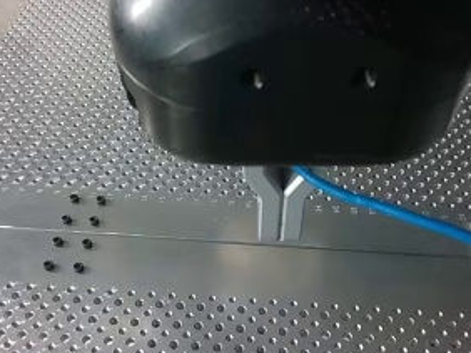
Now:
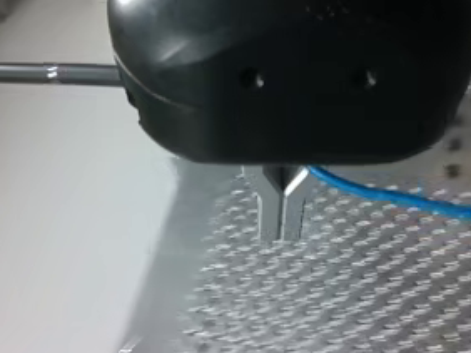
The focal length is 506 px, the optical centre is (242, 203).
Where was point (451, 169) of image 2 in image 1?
[49, 265]
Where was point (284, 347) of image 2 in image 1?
out of view
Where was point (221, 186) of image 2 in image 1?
out of view
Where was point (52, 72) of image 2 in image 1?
out of view
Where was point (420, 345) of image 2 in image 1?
out of view
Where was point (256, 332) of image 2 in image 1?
out of view
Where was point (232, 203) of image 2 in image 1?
out of view
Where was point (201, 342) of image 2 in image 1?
out of view
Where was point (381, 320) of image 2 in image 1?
out of view
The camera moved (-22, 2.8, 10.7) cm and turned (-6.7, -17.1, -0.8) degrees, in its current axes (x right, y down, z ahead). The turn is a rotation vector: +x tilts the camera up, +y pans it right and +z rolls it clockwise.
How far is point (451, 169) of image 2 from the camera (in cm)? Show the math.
Match in image 1: (49, 265)
Lens distortion: small
With the camera's turn undone = (49, 265) rotated by (6.7, 17.1, 0.8) degrees = (209, 202)
Parallax in x = 209 − 451 = -242 px
Pixels from centre = 209 − 242 = -33 px
Depth = (focal length × move right − pixels from centre × move ahead) / parallax = (506 × (-22) − (-33) × 10.7) / (-242) = (-11132 − (-353.1)) / (-242) = -10778.9 / (-242) = 44.5 cm
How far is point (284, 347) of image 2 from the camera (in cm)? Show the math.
Match in image 1: out of view, so can't triangulate
Estimated depth ≈ 39.1 cm
